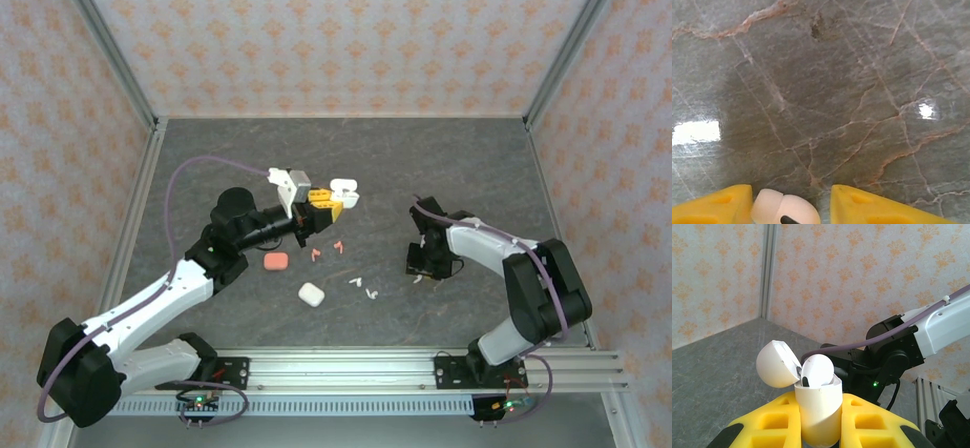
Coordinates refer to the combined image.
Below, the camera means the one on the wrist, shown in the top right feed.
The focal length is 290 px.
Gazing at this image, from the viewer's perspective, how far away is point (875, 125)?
8.2 centimetres

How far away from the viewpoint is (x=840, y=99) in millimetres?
78

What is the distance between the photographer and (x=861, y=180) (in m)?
0.091

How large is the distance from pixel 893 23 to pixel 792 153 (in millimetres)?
47

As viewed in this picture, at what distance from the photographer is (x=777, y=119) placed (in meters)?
0.082

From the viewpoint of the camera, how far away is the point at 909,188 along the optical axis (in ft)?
0.302

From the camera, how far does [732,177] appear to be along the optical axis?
9.3 cm

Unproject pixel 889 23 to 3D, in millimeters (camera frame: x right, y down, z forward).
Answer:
(16, -21, 68)

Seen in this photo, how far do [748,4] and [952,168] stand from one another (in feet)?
0.241

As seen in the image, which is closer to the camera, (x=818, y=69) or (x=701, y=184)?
(x=818, y=69)

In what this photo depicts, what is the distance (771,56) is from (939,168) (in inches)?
2.29

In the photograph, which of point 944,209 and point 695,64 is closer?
point 695,64

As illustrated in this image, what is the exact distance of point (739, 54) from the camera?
2.87 inches

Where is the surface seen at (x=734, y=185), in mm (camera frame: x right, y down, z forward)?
(-26, 23, 87)

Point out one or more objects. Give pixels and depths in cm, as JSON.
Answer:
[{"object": "white earbud", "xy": [785, 223], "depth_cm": 9.0}]

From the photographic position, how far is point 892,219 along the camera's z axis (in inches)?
2.93

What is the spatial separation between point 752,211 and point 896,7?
7.1 cm
